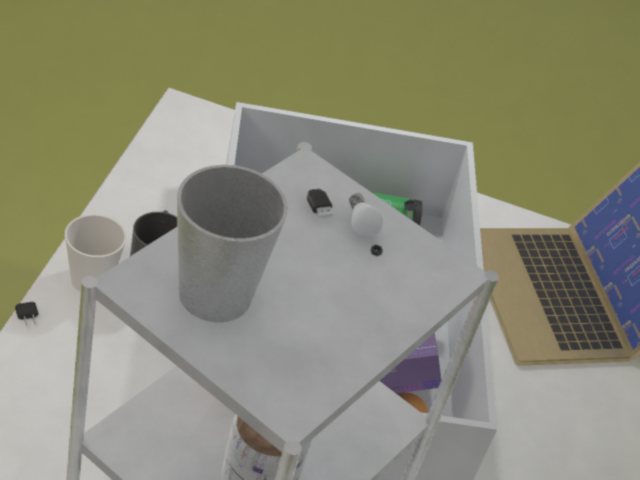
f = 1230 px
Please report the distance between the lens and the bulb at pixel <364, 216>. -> 1.09 m.
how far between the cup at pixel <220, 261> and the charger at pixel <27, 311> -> 0.95 m.
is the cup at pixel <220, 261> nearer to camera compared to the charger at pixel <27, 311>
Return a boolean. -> True
